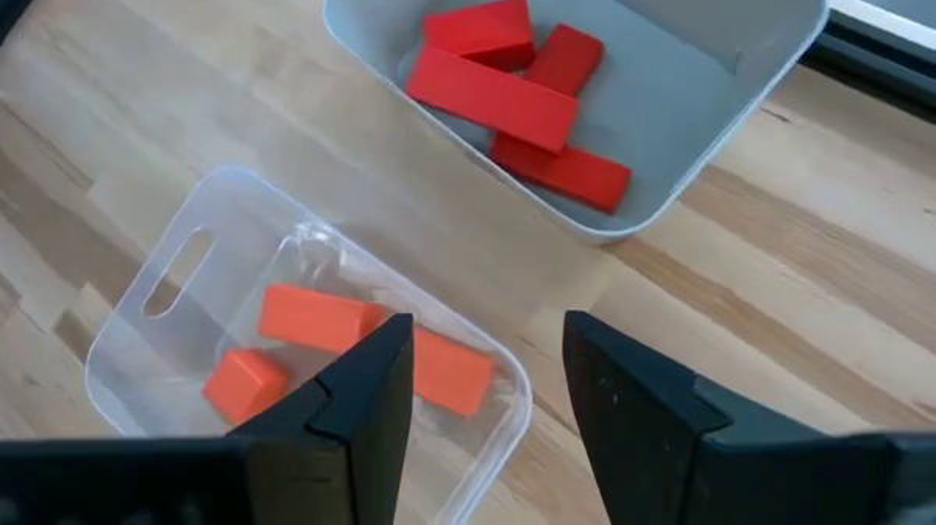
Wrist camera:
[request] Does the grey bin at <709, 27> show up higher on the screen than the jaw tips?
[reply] yes
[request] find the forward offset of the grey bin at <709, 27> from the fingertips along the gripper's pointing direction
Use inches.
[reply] 7.8
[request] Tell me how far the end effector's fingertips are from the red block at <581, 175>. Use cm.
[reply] 18.6
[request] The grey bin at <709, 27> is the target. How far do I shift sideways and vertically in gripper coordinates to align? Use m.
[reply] right 0.130 and up 0.071
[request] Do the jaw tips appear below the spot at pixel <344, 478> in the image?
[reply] no
